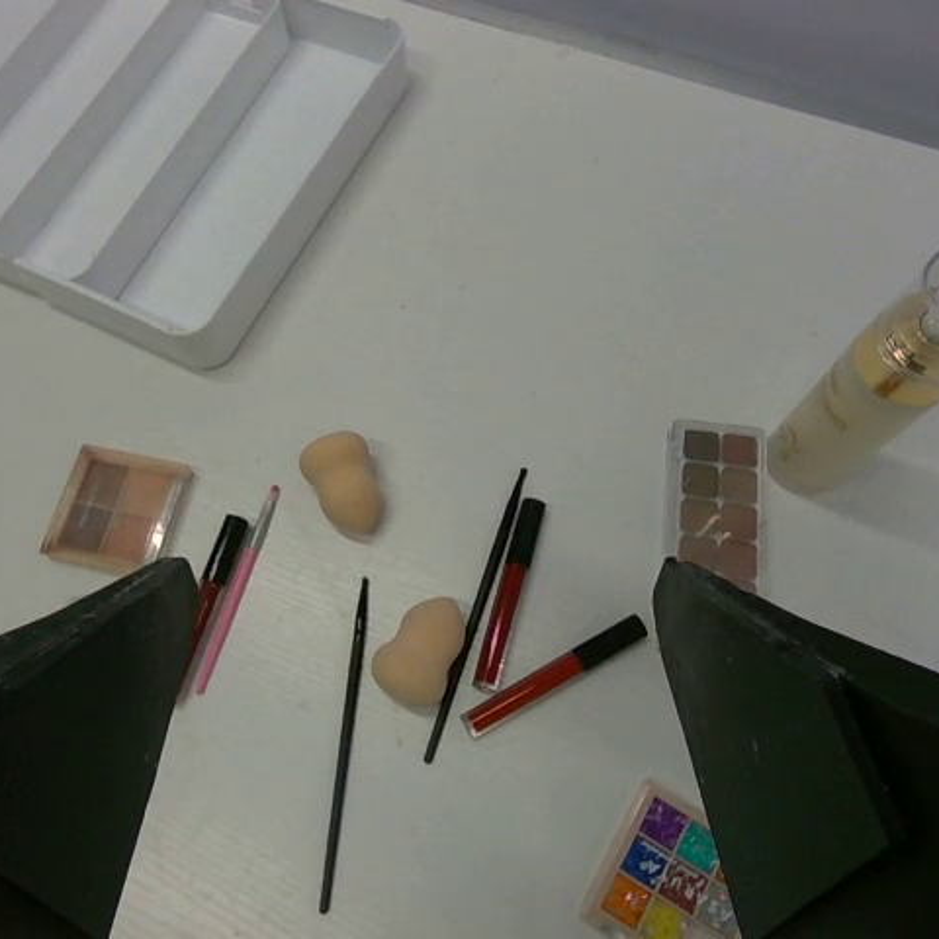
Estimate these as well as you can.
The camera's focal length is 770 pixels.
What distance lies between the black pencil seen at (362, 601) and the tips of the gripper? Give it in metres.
0.265

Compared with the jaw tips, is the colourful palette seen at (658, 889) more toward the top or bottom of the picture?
bottom

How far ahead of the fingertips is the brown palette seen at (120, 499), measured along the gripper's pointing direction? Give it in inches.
7.4

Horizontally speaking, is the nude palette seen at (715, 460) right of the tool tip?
yes

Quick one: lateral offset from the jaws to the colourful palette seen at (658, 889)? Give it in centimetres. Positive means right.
10.9

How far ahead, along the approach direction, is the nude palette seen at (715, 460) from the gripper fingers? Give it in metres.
0.198

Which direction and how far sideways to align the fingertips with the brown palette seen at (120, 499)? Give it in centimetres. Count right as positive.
-17.1

